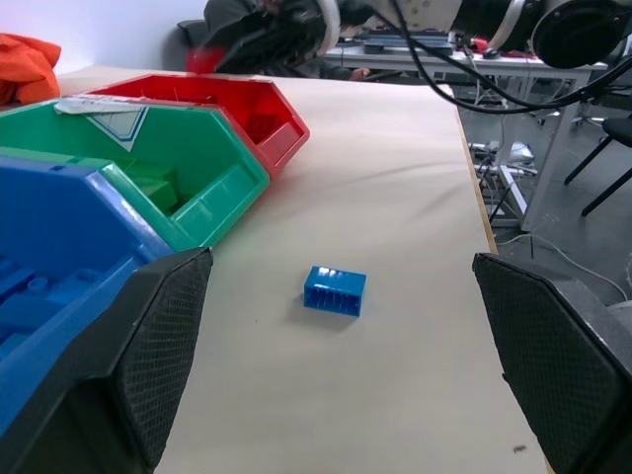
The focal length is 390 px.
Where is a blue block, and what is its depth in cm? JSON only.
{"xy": [336, 290], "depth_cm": 20.6}
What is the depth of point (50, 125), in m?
0.28
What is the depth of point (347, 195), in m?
0.34
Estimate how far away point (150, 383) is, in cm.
6.5
